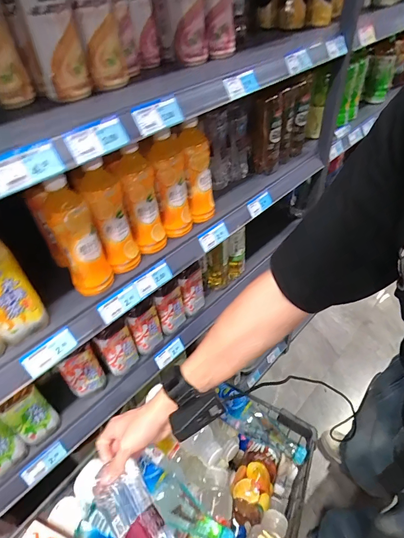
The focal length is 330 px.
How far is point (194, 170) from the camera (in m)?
0.636
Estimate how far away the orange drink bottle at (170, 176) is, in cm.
62.7
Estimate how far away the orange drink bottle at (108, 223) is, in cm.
55.7
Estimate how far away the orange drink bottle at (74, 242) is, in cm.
52.8
